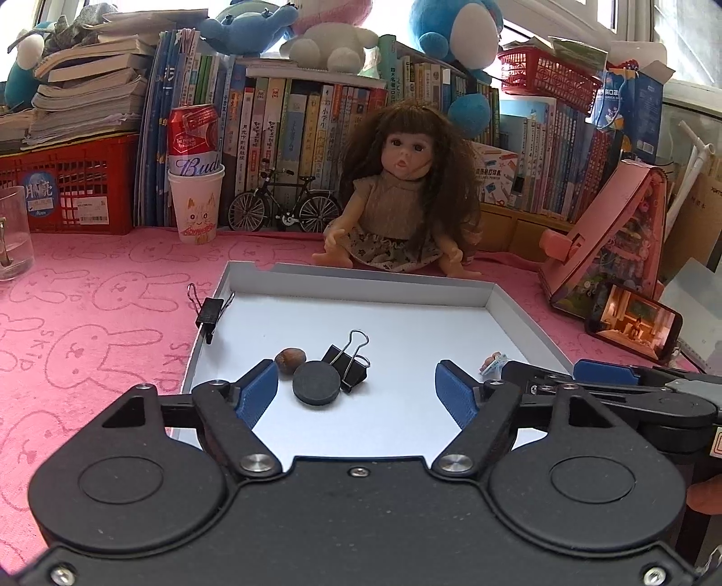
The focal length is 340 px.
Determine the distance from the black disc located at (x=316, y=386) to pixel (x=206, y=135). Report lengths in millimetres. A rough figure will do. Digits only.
319
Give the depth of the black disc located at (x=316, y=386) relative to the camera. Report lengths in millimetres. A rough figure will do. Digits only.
222
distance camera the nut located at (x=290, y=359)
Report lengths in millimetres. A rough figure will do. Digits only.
232
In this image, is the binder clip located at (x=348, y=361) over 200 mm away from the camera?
yes
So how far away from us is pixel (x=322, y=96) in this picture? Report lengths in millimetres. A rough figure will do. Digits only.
445
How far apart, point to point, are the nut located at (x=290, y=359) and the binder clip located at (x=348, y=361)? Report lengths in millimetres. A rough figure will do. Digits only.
42
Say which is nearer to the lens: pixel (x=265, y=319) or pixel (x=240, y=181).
pixel (x=265, y=319)
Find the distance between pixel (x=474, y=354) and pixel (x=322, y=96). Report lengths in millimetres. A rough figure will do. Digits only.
409
